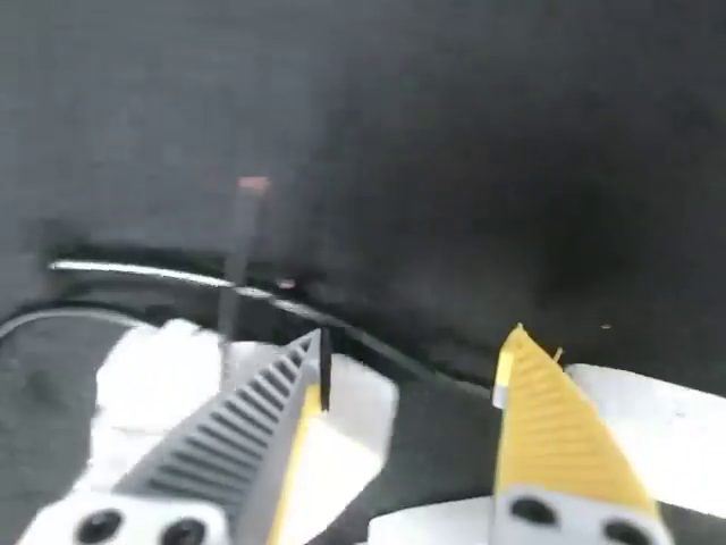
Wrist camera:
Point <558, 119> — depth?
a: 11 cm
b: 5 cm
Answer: a
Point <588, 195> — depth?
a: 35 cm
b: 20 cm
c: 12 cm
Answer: c
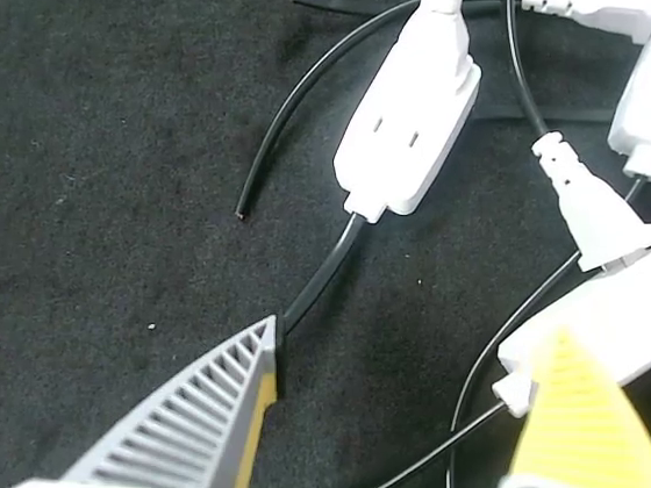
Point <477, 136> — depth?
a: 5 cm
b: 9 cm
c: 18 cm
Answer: c
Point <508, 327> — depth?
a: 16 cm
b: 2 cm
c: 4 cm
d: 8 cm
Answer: a
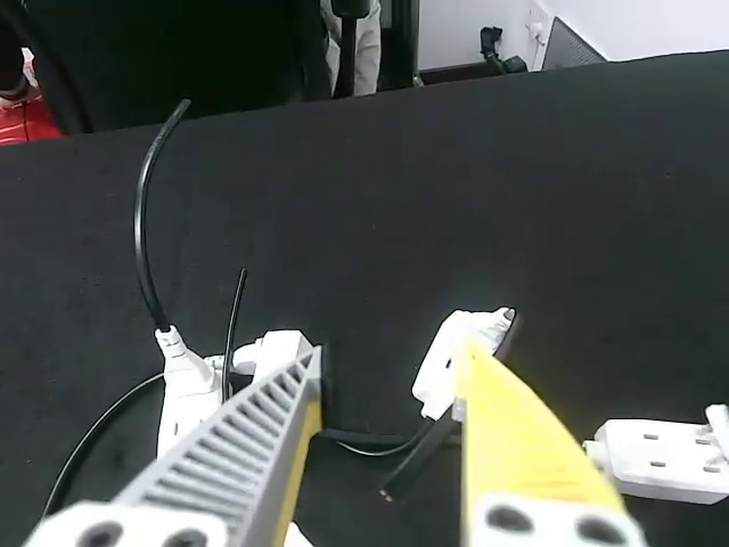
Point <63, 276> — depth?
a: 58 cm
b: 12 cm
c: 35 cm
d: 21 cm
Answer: c
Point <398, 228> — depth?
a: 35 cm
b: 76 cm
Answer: a
